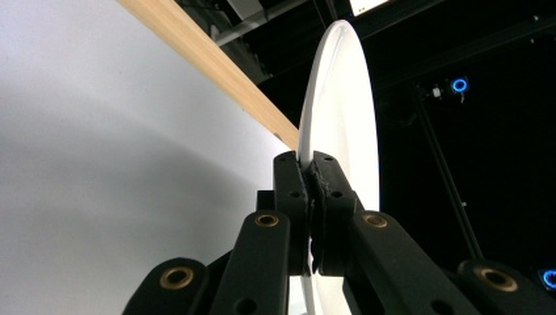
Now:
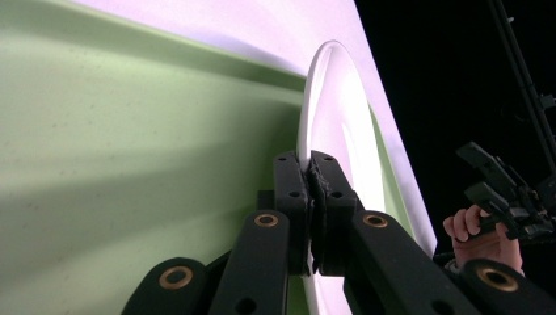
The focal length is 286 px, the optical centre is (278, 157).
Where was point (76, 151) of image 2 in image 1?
out of view
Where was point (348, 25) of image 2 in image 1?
hidden
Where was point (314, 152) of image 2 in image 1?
moved
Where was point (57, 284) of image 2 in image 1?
out of view
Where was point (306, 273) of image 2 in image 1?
on the gripper
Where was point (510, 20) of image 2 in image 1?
[462, 204]
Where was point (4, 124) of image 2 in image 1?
out of view
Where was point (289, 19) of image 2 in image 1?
hidden
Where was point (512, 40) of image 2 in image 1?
[464, 221]
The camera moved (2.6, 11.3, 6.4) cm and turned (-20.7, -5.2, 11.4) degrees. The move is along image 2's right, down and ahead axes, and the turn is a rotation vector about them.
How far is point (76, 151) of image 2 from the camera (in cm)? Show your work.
In image 1: out of view, so can't triangulate
Depth by eye ≈ 8.9 cm
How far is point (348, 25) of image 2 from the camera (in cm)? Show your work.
In image 1: hidden, so can't triangulate
Depth by eye ≈ 46.3 cm
